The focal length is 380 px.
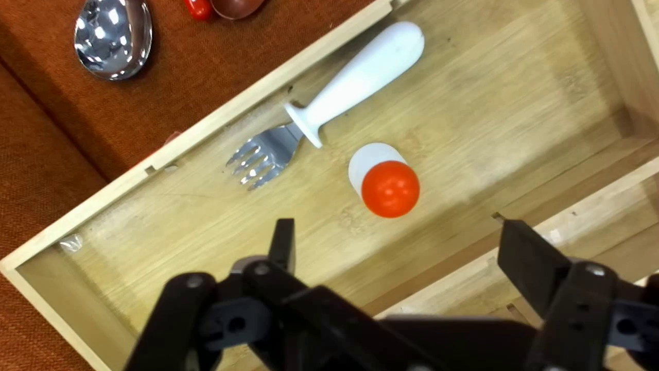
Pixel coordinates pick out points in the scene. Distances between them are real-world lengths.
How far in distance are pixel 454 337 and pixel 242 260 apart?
6.86 inches

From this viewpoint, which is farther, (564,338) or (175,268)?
(175,268)

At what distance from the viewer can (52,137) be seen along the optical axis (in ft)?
1.094

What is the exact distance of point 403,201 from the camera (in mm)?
181

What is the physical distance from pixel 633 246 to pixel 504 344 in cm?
21.5

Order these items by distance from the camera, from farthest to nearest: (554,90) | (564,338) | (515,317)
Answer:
(515,317)
(554,90)
(564,338)

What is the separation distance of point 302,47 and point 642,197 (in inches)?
10.85

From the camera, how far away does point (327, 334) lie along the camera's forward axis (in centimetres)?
8.3

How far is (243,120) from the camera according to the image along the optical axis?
23.3 centimetres

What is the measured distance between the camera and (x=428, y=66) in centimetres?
22.2

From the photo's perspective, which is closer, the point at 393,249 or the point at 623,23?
the point at 623,23

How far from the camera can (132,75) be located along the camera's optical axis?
0.345 metres

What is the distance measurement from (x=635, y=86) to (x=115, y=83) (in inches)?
15.49

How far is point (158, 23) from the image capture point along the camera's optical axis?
332mm

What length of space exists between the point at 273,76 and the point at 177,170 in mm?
97

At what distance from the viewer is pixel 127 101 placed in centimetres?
35.4

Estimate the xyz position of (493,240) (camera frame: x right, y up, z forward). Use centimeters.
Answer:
(9.6, -3.1, 22.1)

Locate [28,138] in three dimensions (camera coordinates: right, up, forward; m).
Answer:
(-0.245, 0.040, 0.308)

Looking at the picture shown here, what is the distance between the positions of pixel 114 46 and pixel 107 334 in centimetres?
22.7

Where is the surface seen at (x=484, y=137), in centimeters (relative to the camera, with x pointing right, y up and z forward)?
(9.6, 3.1, 23.3)

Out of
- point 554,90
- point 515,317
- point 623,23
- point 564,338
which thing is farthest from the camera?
point 515,317

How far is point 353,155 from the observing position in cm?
23.2

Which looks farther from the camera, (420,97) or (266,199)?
(266,199)
